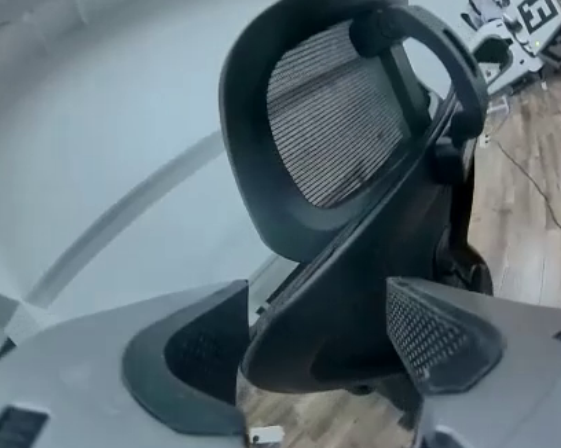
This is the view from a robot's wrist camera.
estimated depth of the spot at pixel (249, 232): 173.2 centimetres
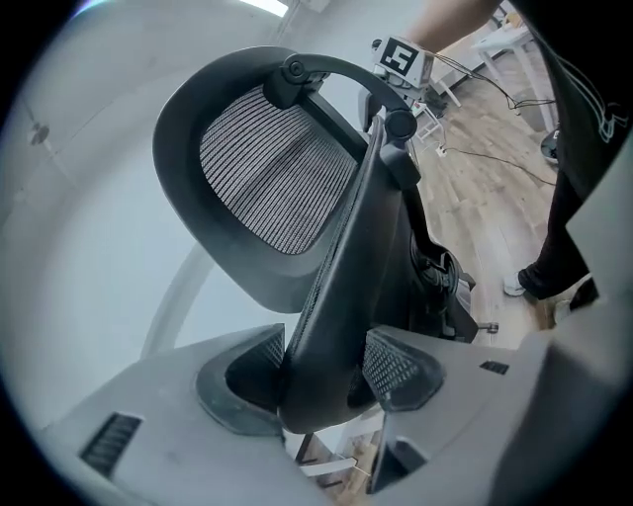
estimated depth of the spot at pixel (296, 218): 16.7 centimetres
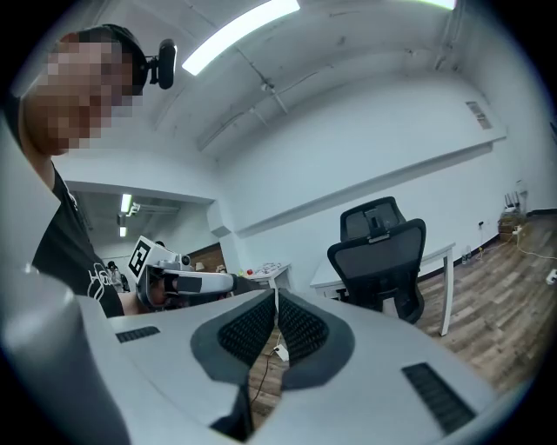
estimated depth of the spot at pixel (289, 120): 172.9 centimetres
